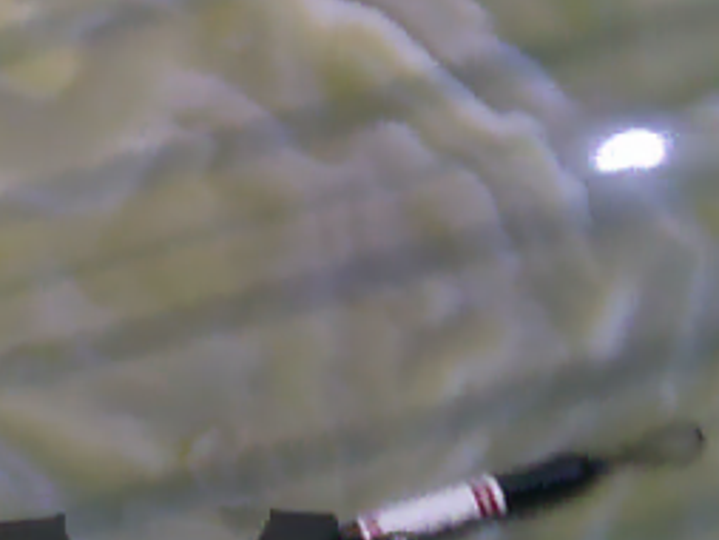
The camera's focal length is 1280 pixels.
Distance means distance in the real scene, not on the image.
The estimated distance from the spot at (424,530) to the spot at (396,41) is 12.1 centimetres.
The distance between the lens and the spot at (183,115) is 31.0 centimetres.
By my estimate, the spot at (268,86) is 31.4 centimetres from the camera.
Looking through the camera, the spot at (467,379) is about 32.8 centimetres away.
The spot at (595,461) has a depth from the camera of 33.6 centimetres.
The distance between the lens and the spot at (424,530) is 32.8 centimetres.
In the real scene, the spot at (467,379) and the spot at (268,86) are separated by 8.8 centimetres, point to point.
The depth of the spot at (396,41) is 32.0 centimetres.
